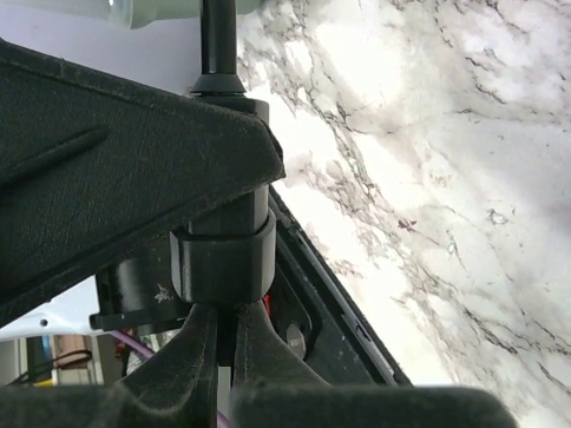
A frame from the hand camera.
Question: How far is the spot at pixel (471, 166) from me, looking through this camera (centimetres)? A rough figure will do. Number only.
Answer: 22

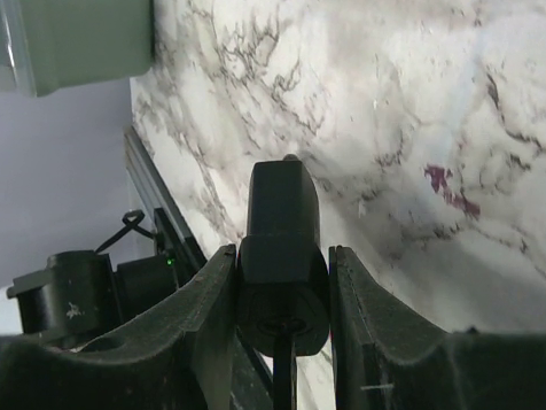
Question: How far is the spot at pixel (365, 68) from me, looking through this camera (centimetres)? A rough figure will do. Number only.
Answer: 17

